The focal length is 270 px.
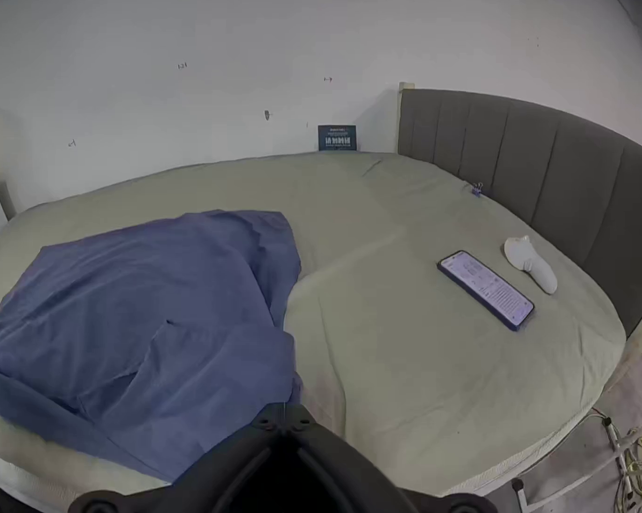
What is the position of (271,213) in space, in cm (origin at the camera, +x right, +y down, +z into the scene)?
(-9.2, -8.2, 49.5)

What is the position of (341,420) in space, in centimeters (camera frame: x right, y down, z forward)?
(2.2, 14.3, 20.4)

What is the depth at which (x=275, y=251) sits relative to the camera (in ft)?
1.286

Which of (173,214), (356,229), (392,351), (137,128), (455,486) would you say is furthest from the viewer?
(137,128)

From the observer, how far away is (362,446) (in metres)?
0.183

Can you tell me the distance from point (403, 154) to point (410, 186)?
50.5cm

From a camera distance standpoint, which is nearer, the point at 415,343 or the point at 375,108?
the point at 415,343

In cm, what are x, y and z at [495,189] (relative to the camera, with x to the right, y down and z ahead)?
(45.4, -18.3, 59.0)

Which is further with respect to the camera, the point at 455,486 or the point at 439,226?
the point at 439,226

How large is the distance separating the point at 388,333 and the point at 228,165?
3.064ft

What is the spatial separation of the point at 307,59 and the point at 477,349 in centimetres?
119.3

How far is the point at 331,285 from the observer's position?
1.171 ft

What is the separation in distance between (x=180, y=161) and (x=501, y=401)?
1314mm

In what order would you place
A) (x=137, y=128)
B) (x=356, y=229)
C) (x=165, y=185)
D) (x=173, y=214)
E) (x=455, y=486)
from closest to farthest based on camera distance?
(x=455, y=486) < (x=356, y=229) < (x=173, y=214) < (x=165, y=185) < (x=137, y=128)

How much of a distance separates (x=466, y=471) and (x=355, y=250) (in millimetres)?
340

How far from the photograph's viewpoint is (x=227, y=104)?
983 millimetres

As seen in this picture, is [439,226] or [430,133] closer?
[439,226]

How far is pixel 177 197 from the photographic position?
26.40 inches

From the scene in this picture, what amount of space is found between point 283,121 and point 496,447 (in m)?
1.236

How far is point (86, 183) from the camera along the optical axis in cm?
95.1

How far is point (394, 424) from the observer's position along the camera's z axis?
0.658 feet

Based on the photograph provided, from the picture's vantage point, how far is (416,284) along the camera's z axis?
365mm

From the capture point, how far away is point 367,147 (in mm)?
1207
